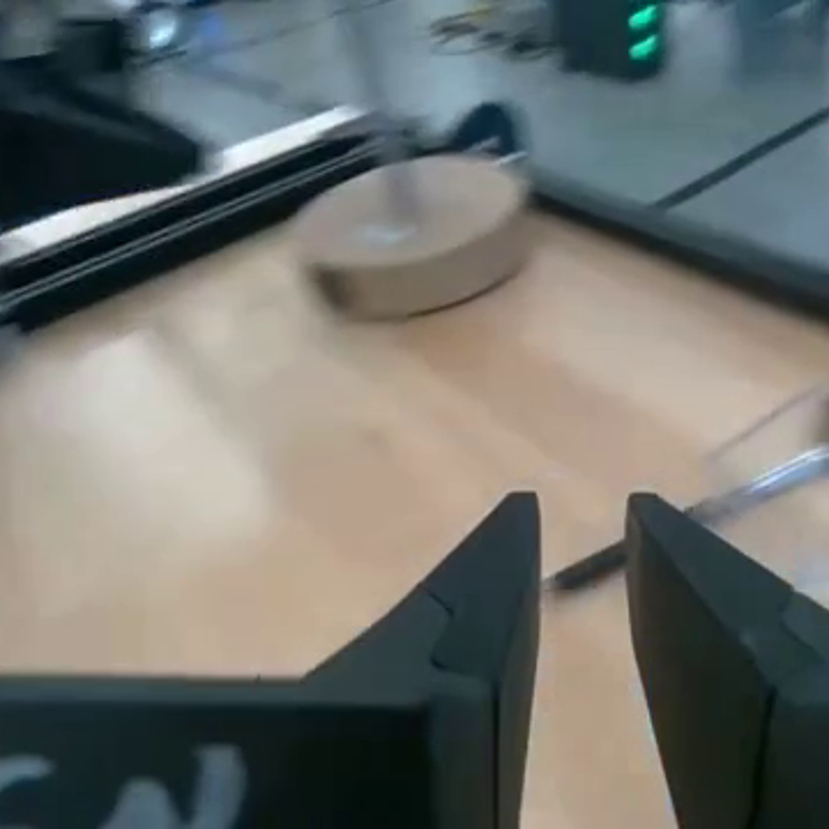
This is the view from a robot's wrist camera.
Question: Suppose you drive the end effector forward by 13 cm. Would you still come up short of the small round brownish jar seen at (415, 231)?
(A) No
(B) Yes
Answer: (B)

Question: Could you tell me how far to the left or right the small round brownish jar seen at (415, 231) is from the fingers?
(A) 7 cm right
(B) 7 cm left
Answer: (B)

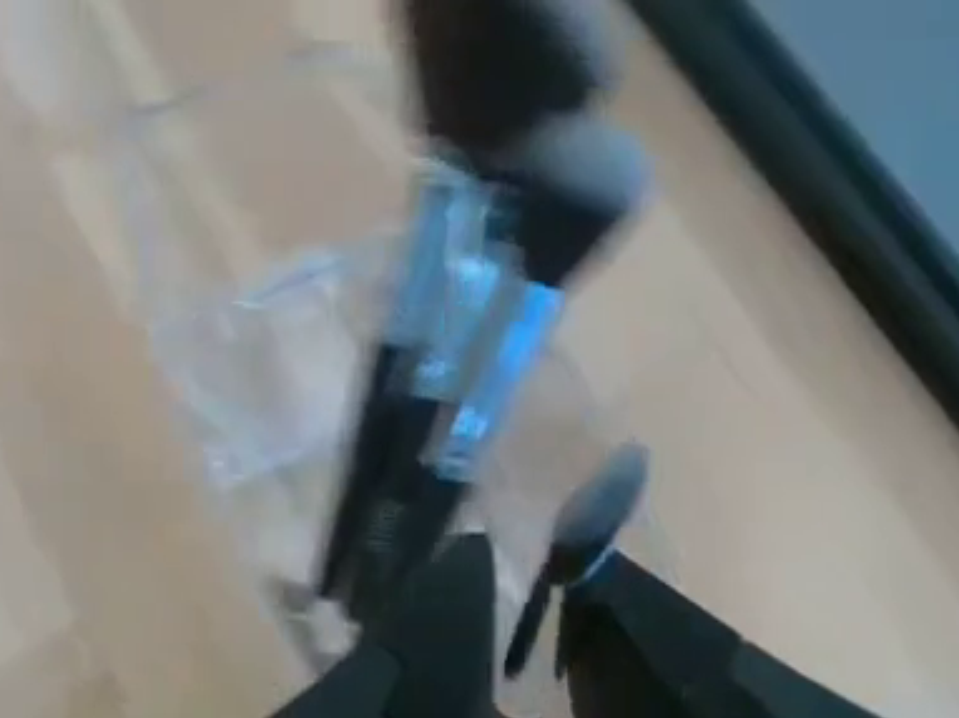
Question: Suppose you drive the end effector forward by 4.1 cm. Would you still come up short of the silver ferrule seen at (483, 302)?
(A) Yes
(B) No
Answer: (A)

